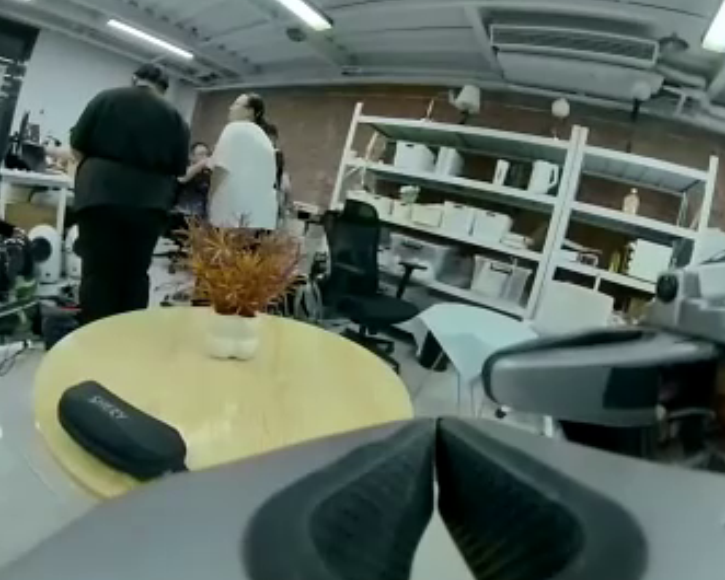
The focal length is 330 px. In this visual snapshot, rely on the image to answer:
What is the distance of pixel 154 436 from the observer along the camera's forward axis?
317 millimetres

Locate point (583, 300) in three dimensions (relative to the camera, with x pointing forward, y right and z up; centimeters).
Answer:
(178.2, 138.1, -9.6)

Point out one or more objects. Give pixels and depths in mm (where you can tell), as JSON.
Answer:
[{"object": "table", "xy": [277, 386], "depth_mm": 533}, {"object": "dark oblong glasses case", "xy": [119, 430]}]

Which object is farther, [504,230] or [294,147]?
[294,147]

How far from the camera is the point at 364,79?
11.128ft

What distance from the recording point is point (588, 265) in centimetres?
190.0

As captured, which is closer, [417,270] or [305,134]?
[417,270]

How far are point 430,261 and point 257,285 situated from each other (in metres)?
2.038

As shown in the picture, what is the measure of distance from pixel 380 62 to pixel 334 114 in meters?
0.856

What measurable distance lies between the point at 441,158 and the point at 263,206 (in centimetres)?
142.0

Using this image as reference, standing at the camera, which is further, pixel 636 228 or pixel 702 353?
pixel 636 228

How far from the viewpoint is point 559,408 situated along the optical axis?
126mm

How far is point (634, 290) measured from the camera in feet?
6.208

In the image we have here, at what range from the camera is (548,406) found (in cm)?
12.9

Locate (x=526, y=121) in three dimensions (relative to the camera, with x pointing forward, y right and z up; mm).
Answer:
(2494, 1451, 1537)

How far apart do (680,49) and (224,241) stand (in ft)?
8.007

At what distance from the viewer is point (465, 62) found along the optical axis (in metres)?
2.763

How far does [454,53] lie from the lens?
9.178 feet
